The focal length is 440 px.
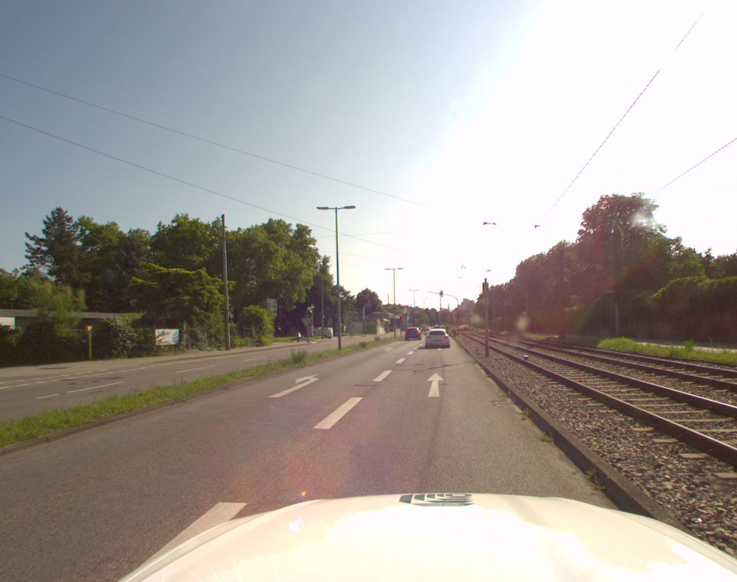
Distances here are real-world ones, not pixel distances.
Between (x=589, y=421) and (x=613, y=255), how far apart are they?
32004 mm

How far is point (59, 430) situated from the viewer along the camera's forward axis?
23.5 feet

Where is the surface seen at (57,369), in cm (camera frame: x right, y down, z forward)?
(-1509, 392, 2410)

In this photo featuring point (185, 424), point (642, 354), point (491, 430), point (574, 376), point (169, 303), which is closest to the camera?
point (491, 430)

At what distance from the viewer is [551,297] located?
5526cm

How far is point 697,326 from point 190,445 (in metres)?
27.0

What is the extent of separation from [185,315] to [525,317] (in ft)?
180

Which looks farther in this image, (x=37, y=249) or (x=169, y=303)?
(x=37, y=249)

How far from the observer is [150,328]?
32.1 meters

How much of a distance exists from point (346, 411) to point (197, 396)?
4017 mm

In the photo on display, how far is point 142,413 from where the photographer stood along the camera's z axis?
8636 millimetres

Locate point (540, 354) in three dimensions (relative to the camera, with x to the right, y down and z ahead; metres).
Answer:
(8.26, 2.97, 20.06)

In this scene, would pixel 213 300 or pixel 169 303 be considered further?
pixel 213 300

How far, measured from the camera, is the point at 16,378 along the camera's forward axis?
20.4m

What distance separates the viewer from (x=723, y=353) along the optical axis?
13.7 m

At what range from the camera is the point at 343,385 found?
39.2 feet

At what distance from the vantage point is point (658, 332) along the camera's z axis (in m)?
27.5

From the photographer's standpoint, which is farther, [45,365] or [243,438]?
[45,365]

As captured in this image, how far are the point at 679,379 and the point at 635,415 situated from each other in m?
5.39

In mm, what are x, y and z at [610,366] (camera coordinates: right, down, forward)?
(8038, 2471, 13602)

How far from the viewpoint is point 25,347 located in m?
26.3

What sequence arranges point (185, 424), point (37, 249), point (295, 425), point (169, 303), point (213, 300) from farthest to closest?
point (37, 249) > point (213, 300) > point (169, 303) > point (185, 424) > point (295, 425)

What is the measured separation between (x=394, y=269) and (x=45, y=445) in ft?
163
